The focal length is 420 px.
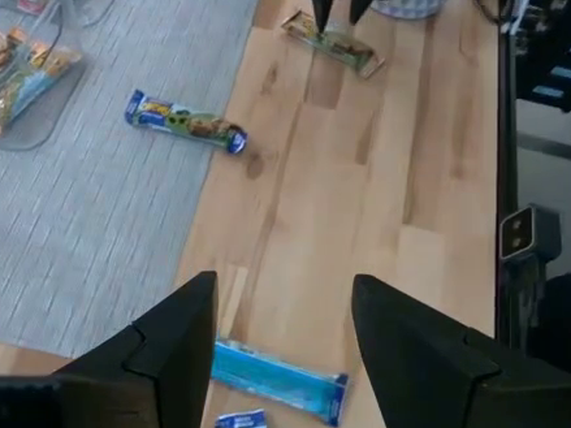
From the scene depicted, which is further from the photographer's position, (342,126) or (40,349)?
(342,126)

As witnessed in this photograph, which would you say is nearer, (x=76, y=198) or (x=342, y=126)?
(x=76, y=198)

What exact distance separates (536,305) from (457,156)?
6.88 inches

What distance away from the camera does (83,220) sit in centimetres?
38.6

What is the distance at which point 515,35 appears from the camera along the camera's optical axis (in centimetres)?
61.9

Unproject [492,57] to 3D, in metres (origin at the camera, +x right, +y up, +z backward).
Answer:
(0.261, 0.198, -0.555)

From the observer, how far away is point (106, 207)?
0.40 m

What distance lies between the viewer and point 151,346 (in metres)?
0.07

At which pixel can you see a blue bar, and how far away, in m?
(281, 383), 0.335 m

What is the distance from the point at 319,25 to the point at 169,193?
248mm

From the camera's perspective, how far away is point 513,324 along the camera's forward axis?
1.289 feet

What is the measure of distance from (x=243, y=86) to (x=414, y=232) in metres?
0.25

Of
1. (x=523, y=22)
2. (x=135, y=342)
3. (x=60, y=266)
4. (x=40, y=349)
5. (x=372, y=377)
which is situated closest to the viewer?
(x=135, y=342)

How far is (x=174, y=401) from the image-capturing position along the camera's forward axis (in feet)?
0.20

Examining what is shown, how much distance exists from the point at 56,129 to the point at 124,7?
197mm

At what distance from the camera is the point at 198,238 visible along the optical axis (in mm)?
394

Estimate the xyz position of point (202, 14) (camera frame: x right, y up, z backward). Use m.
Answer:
(-0.106, 0.251, -0.527)

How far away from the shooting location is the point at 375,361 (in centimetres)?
9.5
